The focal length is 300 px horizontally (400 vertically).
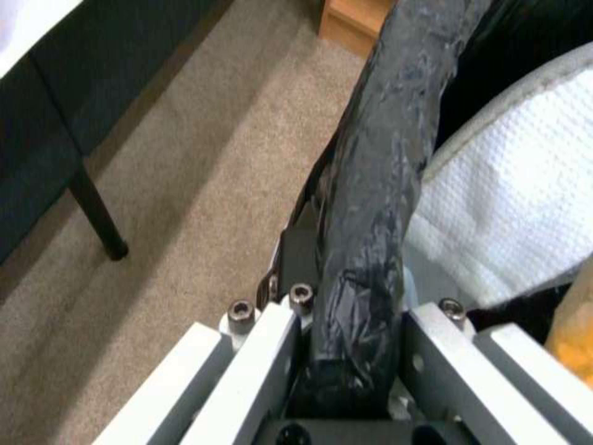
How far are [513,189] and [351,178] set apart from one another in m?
0.14

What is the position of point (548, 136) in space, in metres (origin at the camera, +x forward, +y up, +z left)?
(0.155, 0.033, -0.130)

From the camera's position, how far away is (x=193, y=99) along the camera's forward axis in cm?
62.0

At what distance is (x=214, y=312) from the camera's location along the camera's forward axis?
0.47 meters

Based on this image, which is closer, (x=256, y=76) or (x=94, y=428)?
(x=94, y=428)

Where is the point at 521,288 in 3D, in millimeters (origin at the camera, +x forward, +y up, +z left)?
(171, -29, -128)

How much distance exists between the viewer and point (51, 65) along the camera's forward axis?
244 millimetres

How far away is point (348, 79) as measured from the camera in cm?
73.6

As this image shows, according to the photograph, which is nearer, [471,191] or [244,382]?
[244,382]

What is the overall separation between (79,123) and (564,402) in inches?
14.44

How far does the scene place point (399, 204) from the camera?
3.00 inches

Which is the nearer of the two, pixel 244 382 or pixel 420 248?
pixel 244 382

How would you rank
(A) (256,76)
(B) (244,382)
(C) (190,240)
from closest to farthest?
(B) (244,382), (C) (190,240), (A) (256,76)

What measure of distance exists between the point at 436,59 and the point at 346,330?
2.48 inches

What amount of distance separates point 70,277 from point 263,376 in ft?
1.65

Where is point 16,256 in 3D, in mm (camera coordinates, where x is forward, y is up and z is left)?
(443, -39, 414)

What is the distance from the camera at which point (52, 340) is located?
0.41 metres

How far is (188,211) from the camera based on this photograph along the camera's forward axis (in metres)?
0.52

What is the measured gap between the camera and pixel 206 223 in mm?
521

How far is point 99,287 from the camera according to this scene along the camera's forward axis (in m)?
0.45

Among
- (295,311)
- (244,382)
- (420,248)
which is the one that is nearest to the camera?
(244,382)

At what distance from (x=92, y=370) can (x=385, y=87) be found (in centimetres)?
47.6

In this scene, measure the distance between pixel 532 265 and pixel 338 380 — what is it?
155 mm
